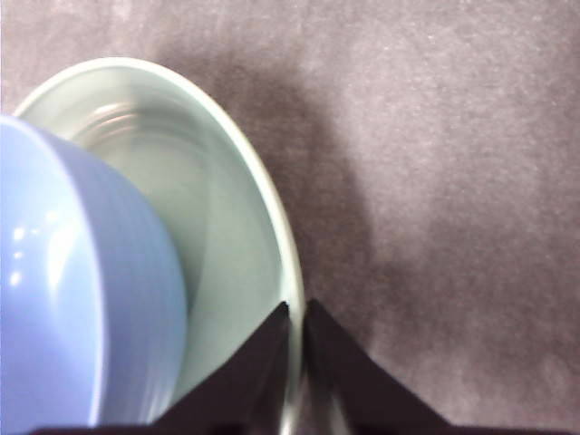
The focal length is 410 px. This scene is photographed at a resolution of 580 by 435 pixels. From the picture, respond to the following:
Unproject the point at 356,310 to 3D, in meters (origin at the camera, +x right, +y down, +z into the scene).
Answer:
(0.020, 0.031, 0.135)

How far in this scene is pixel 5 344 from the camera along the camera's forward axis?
0.20m

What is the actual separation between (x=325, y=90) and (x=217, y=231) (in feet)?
0.25

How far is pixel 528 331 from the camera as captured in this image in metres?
0.11

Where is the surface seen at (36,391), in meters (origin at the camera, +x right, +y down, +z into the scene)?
(-0.123, 0.082, 0.192)

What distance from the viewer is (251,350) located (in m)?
0.09

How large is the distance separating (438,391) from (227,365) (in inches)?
2.74

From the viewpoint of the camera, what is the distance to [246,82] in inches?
6.72

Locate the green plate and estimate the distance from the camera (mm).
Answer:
(272,217), 151 mm

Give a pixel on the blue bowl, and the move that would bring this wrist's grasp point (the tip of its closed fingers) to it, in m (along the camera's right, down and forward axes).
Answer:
[81,299], offset (-0.108, 0.012, 0.080)

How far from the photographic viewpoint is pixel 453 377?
119 millimetres

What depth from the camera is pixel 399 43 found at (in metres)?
0.14

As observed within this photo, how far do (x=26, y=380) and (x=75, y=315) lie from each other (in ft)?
0.12

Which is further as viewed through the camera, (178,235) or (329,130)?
(178,235)

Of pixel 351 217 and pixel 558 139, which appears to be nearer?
pixel 558 139

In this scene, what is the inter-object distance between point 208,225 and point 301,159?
5.8 centimetres

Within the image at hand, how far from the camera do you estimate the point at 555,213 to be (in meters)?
0.11

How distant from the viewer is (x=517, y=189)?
4.63 inches

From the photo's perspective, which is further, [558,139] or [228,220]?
[228,220]
